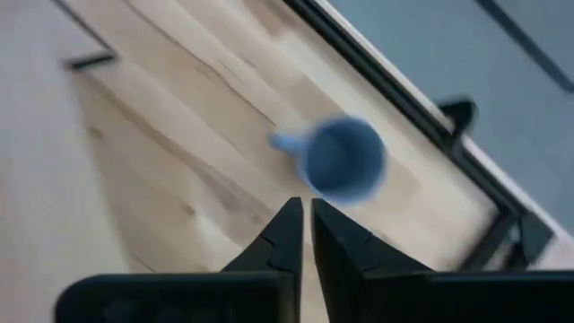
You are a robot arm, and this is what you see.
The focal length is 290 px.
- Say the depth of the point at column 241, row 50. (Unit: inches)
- around 14.6 inches
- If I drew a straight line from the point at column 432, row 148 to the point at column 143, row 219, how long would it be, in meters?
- around 0.403 meters
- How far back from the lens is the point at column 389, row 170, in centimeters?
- around 41.1 centimeters
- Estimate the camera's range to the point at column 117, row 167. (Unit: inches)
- around 13.6 inches
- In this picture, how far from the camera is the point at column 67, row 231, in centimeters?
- around 33.1 centimeters
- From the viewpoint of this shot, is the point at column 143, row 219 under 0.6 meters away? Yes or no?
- yes
